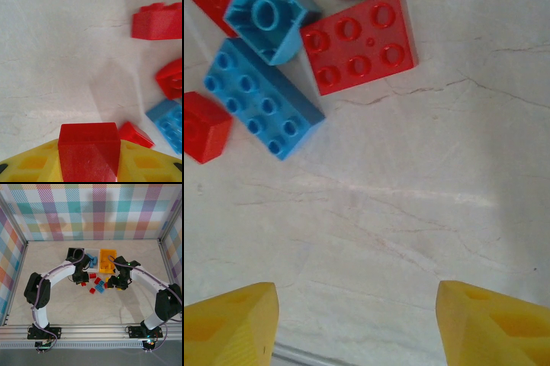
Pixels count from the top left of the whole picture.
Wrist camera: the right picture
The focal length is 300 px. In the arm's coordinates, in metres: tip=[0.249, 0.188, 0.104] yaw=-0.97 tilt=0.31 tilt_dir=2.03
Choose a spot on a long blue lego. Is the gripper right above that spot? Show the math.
Long blue lego: pixel (263, 99)
Going straight down, the gripper lands at: (404, 180)
Gap right in the image ≈ -0.071 m
Gap up in the image ≈ 0.049 m
Image right, in the arm's axes = (cos(yaw), sin(yaw)) = (cos(-0.97), sin(-0.97)) = (0.565, -0.825)
Image up, in the arm's axes = (-sin(yaw), cos(yaw)) = (0.825, 0.565)
Move = gap right × image right + gap up × image up = -0.071 × (0.565, -0.825) + 0.049 × (0.825, 0.565) = (0.000, 0.086) m
Target = tip + move = (0.249, 0.188) + (0.000, 0.086) = (0.249, 0.274) m
Length of the move = √(0.000² + 0.086²) = 0.086 m
Lined up (within 0.02 m)? 0.086 ≥ 0.02, so no
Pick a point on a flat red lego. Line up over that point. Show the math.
Flat red lego: pixel (358, 46)
Going straight down, the gripper lands at: (404, 180)
Gap right in the image ≈ -0.019 m
Gap up in the image ≈ 0.073 m
Image right, in the arm's axes = (cos(yaw), sin(yaw)) = (cos(-0.97), sin(-0.97)) = (0.565, -0.825)
Image up, in the arm's axes = (-sin(yaw), cos(yaw)) = (0.825, 0.565)
Move = gap right × image right + gap up × image up = -0.019 × (0.565, -0.825) + 0.073 × (0.825, 0.565) = (0.049, 0.057) m
Target = tip + move = (0.249, 0.188) + (0.049, 0.057) = (0.298, 0.245) m
Length of the move = √(0.049² + 0.057²) = 0.075 m
Lined up before moving (within 0.02 m)? 0.075 ≥ 0.02, so no
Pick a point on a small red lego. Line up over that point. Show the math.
Small red lego: pixel (197, 126)
Going straight down, the gripper lands at: (404, 180)
Gap right in the image ≈ -0.121 m
Gap up in the image ≈ 0.032 m
Image right, in the arm's axes = (cos(yaw), sin(yaw)) = (cos(-0.97), sin(-0.97)) = (0.565, -0.825)
Image up, in the arm's axes = (-sin(yaw), cos(yaw)) = (0.825, 0.565)
Move = gap right × image right + gap up × image up = -0.121 × (0.565, -0.825) + 0.032 × (0.825, 0.565) = (-0.042, 0.118) m
Target = tip + move = (0.249, 0.188) + (-0.042, 0.118) = (0.207, 0.306) m
Length of the move = √((-0.042)² + 0.118²) = 0.125 m
Lined up before moving (within 0.02 m)? 0.125 ≥ 0.02, so no
